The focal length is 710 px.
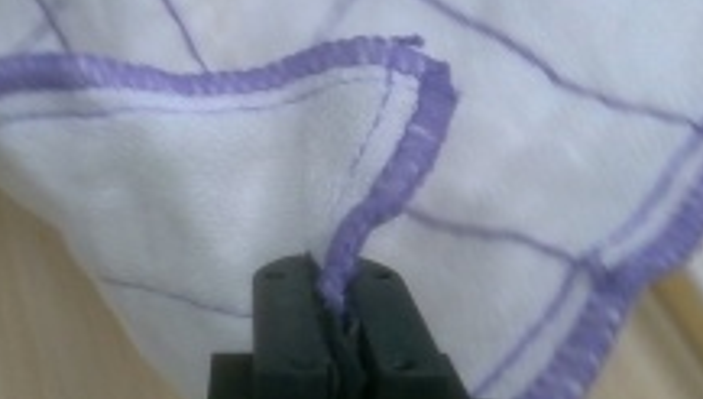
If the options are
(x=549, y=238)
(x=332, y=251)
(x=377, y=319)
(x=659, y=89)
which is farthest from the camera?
(x=659, y=89)

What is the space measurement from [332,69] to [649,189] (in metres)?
0.067

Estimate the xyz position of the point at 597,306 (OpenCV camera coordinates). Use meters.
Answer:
(0.043, 0.019, 0.130)

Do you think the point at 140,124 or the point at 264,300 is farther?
the point at 140,124

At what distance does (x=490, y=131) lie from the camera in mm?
152

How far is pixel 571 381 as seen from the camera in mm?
124

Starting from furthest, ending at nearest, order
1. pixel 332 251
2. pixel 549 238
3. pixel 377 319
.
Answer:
1. pixel 549 238
2. pixel 332 251
3. pixel 377 319

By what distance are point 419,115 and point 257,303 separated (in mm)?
57

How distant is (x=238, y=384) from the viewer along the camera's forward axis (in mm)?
80

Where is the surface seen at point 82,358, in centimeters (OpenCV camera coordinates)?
(-7.3, 4.3, 18.1)

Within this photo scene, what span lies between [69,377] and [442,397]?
0.136m

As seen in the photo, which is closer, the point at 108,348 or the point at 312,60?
the point at 312,60

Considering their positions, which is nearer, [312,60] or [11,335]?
[312,60]

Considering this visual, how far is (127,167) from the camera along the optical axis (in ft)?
0.409

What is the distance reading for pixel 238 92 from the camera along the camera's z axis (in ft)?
0.448

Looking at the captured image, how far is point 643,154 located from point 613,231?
23 millimetres

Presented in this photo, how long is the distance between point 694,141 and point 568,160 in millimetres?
28

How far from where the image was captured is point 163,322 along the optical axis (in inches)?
4.81

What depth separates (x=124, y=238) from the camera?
0.124 metres

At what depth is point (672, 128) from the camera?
6.23 inches

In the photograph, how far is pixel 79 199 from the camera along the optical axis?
12.6 centimetres

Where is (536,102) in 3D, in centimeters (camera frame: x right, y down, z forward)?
(3.9, -2.0, 16.0)

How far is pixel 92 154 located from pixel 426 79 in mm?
63
